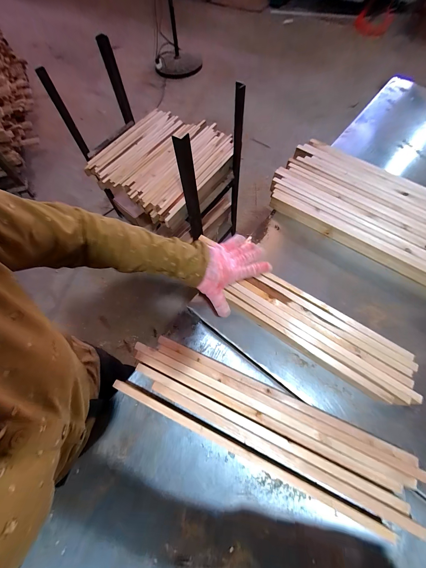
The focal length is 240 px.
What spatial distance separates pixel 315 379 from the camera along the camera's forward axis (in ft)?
1.593

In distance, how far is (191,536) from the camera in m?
0.400

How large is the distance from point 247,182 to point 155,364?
154.7 cm

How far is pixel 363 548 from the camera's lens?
15.00 inches

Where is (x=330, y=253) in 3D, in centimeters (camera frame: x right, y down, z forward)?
(30.0, -7.8, 61.3)

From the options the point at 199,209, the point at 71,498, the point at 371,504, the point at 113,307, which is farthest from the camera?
the point at 113,307

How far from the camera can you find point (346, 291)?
1.843ft

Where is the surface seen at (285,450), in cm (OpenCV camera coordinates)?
(12.3, 28.2, 40.7)

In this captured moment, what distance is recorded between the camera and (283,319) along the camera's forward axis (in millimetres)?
500

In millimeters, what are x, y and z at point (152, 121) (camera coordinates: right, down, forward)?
(-321, -860, 1277)

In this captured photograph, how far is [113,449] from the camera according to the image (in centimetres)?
45.2

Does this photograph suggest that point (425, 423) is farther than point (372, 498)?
Yes

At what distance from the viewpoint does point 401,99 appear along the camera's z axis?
0.823m

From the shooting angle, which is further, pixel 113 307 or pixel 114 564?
pixel 113 307

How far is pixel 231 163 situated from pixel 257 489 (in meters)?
1.085

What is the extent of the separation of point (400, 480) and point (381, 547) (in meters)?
0.109

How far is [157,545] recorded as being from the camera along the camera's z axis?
0.394 m

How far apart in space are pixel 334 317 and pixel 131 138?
1307mm

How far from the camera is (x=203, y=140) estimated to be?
1.119 metres

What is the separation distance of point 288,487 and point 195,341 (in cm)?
30.2

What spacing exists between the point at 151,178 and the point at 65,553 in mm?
1098

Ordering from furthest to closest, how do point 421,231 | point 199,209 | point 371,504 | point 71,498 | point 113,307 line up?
point 113,307 → point 199,209 → point 421,231 → point 71,498 → point 371,504

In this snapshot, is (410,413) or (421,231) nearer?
(410,413)
